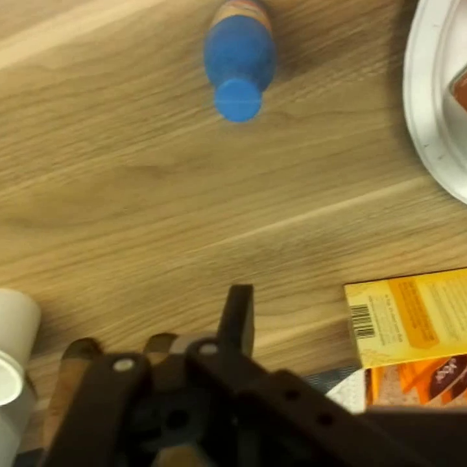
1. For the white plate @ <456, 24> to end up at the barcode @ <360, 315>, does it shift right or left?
left
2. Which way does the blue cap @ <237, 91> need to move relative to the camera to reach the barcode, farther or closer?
farther
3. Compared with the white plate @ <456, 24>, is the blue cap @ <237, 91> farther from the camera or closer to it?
closer
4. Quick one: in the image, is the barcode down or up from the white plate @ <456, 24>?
down
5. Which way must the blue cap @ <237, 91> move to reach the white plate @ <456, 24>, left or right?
right
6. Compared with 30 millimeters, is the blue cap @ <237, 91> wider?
no
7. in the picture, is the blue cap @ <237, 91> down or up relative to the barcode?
up
